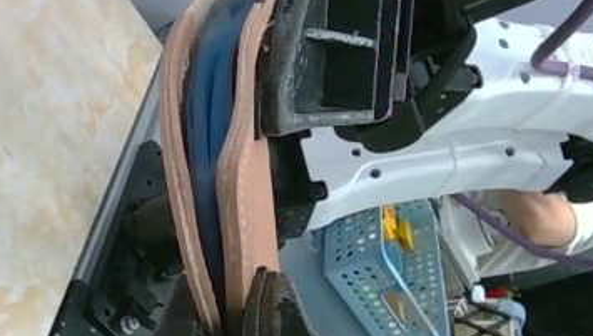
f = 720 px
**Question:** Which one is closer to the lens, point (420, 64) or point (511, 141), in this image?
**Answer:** point (420, 64)

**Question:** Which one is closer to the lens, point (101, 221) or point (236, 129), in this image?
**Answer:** point (236, 129)

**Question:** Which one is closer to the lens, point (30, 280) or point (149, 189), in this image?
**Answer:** point (30, 280)

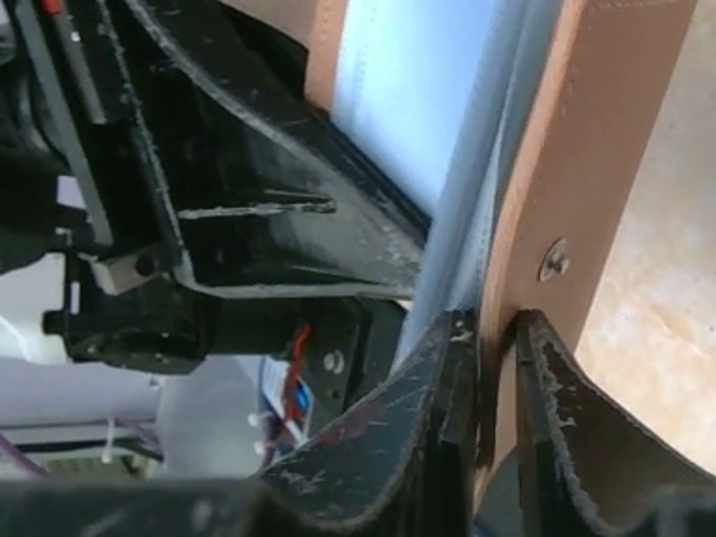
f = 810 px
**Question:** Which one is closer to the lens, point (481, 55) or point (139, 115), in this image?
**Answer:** point (481, 55)

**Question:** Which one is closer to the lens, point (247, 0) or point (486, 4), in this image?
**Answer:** point (486, 4)

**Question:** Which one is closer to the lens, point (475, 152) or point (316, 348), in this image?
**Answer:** point (475, 152)

